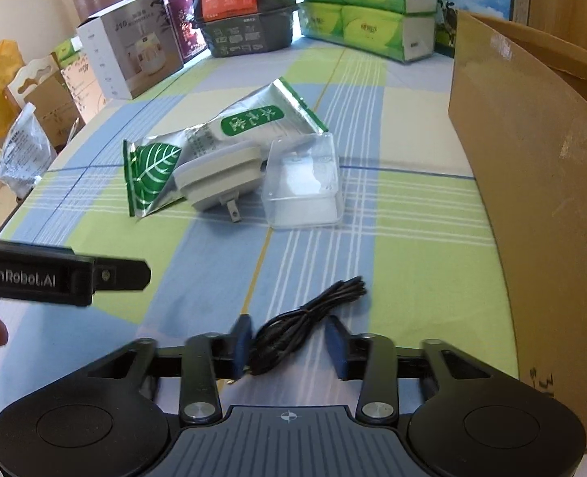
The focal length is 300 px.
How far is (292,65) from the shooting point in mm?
431

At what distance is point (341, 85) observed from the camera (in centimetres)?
36.2

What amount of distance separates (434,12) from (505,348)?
1.606ft

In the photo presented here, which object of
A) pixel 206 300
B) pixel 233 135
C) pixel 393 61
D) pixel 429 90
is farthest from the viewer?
pixel 393 61

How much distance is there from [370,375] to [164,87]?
1.829ft

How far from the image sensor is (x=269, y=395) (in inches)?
5.84

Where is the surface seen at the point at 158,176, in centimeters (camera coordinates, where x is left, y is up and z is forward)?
(12.0, 5.6, 25.0)

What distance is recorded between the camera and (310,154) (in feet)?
0.859

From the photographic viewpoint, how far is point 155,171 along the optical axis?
0.250 metres

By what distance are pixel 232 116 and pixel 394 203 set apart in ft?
0.512

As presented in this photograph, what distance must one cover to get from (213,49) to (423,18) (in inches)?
15.17

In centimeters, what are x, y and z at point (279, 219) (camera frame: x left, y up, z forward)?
(1.0, 1.3, 21.4)

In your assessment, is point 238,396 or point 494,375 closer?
point 494,375

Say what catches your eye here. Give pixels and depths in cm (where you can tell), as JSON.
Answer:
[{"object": "cardboard box", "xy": [533, 196], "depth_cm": 13.1}, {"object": "bundled black cable", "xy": [309, 318]}]

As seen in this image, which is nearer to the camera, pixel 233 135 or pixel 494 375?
pixel 494 375

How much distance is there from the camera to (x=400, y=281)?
18.3cm

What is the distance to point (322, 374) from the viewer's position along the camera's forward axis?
153 mm

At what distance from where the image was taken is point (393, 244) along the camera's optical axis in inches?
7.93
